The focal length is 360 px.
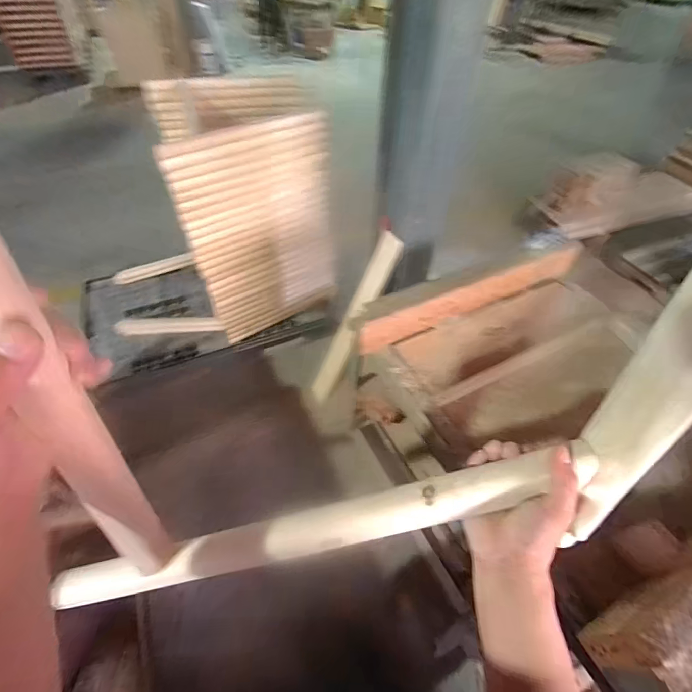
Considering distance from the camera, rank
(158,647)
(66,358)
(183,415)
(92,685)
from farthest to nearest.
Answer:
(183,415), (158,647), (92,685), (66,358)

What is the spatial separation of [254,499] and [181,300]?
1.134m

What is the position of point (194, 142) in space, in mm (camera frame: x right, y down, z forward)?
(-466, -625, 1117)

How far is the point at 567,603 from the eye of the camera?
64.8 cm

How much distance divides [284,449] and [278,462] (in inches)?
2.35

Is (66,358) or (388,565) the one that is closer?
(66,358)

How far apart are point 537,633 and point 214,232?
1.387 m

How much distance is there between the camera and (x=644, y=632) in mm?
499

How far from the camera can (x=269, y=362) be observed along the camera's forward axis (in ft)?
5.749

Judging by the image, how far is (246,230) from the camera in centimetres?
143.1

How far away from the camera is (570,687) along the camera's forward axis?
30.6 cm

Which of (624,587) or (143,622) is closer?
(624,587)

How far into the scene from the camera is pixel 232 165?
1258mm

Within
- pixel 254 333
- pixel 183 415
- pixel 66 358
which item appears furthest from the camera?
pixel 254 333

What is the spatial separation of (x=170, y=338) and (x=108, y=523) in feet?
5.117

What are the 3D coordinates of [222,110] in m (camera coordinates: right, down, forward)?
(-0.479, -0.914, 1.410)

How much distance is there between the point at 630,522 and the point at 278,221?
1.423m

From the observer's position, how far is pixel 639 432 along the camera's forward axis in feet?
1.059

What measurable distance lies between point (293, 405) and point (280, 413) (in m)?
0.069

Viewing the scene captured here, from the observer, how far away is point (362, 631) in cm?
131.4

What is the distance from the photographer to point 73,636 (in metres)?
1.052

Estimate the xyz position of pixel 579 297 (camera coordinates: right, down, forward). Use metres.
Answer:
(0.735, -0.152, 1.144)
